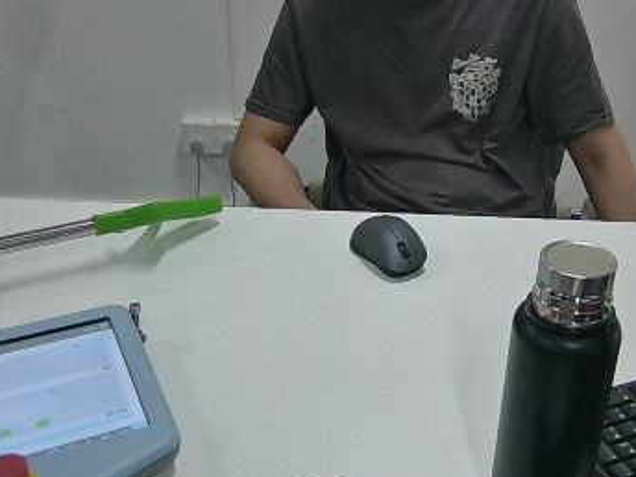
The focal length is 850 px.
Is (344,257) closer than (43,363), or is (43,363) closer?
(43,363)

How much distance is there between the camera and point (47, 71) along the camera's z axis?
7.540 feet

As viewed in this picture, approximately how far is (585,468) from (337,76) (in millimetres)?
868

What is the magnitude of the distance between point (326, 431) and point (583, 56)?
0.774m

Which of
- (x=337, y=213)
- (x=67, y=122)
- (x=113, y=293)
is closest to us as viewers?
(x=113, y=293)

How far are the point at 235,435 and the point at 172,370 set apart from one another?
0.107 meters

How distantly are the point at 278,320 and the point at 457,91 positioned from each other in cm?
56.6

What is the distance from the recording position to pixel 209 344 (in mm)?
826

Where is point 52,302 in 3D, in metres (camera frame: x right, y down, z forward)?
(-0.268, 0.065, 0.890)

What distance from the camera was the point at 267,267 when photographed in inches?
37.43

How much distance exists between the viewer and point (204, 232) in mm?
1019

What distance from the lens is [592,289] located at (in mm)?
514

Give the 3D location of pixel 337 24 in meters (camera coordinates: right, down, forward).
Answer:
(0.030, -0.325, 1.299)

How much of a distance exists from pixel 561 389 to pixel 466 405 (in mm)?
218

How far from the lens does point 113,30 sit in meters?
2.227

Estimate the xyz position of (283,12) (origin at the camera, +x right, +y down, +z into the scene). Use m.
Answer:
(-0.053, -0.354, 1.341)

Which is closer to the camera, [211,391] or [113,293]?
[211,391]

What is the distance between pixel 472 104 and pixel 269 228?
419 mm

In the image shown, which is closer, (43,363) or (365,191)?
(43,363)

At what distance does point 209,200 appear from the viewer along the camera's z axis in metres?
1.017

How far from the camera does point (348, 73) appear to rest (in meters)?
1.313

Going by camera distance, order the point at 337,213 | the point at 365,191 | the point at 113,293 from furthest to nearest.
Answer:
the point at 365,191 > the point at 337,213 > the point at 113,293

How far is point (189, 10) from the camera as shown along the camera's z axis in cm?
218.1
